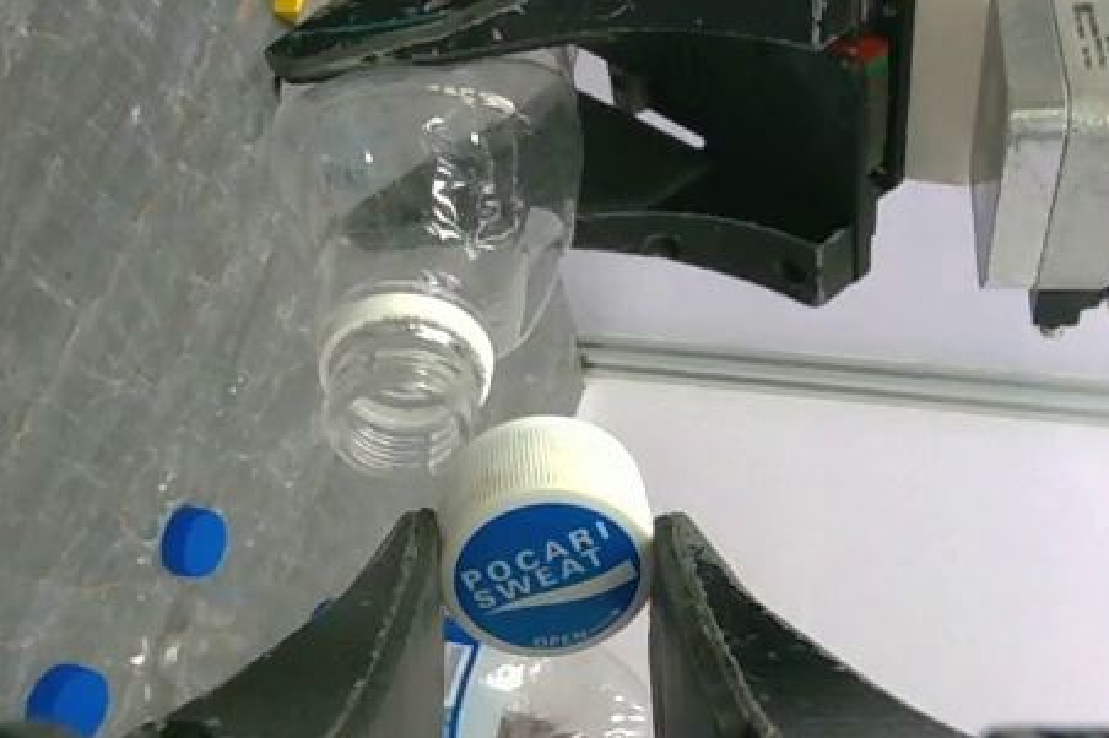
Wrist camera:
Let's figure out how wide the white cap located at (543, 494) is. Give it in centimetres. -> ~2.6 cm
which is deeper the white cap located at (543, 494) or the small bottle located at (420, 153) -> the small bottle
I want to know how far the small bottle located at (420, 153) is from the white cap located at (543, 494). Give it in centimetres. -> ~9.1 cm
